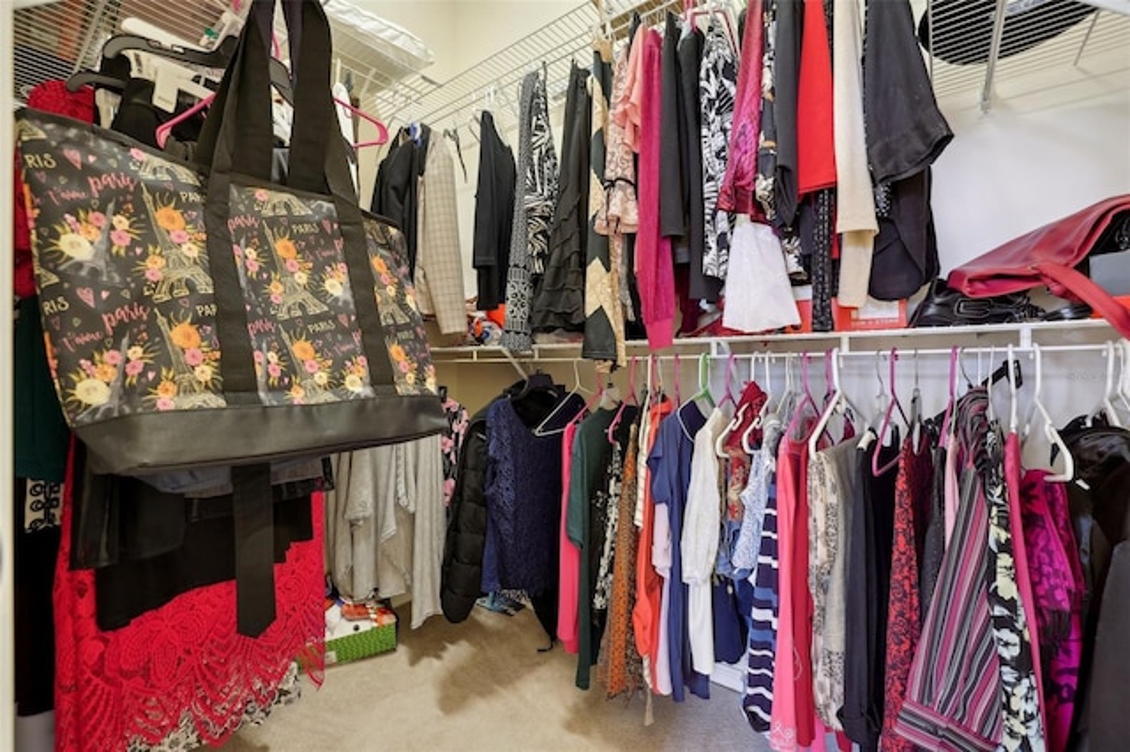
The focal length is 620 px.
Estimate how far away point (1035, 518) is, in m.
1.091
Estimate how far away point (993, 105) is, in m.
1.522
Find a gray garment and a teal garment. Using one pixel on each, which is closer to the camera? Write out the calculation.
Gray garment: at (836, 579), depth ≈ 127.3 cm
Teal garment: at (580, 519), depth ≈ 162.6 cm
Compare the depths: 127.3 < 162.6
Closer: gray garment
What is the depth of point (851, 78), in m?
1.243
